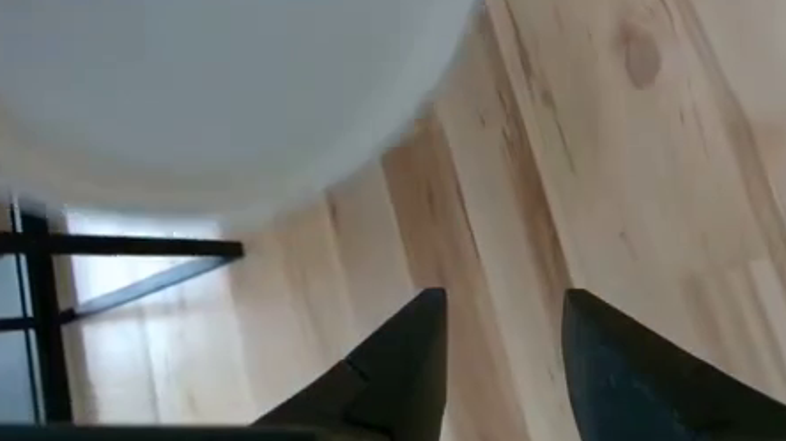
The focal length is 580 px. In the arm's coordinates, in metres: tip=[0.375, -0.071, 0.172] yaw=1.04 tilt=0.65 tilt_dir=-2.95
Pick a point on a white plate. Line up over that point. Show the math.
White plate: at (170, 50)
Where the gripper would land: (656, 297)
Error right in the image: about -0.115 m
Error up in the image: about 0.077 m
Image right, in the arm's axes = (cos(yaw), sin(yaw)) = (cos(1.04), sin(1.04)) = (0.506, 0.862)
Image up, in the arm's axes = (-sin(yaw), cos(yaw)) = (-0.862, 0.506)
Move = error right * image right + error up * image up = -0.115 * (0.506, 0.862) + 0.077 * (-0.862, 0.506) = (-0.125, -0.060) m
Goal = tip + move = (0.375, -0.071) + (-0.125, -0.060) = (0.250, -0.131) m
Distance to move = sqrt((-0.125)^2 + (-0.060)^2) = 0.139 m
Lined up before the move (within 0.02 m)? 0.139 >= 0.02, so no
